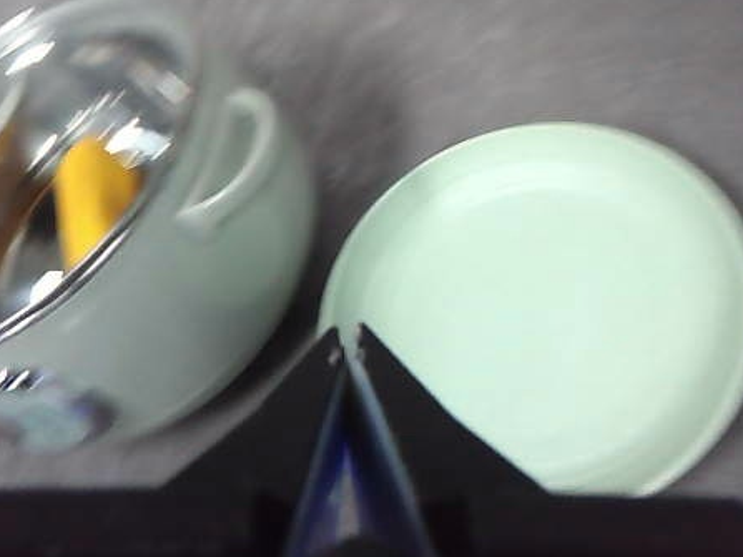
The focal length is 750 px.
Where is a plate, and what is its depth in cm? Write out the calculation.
Position in the image: (559, 273)
Edge pixels: (407, 174), (736, 409)
Span in pixels = sqrt((736 - 407)^2 + (409 - 174)^2) = 404 px
Real span ≈ 19.5 cm
Depth = focal length * real span / span in pixels = 750 * 19.5 / 404 = 36.2 cm
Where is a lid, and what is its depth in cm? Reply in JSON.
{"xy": [20, 165], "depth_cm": 48.0}
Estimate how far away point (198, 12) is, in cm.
65.1
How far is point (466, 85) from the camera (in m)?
0.466
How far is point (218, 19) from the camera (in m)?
0.632
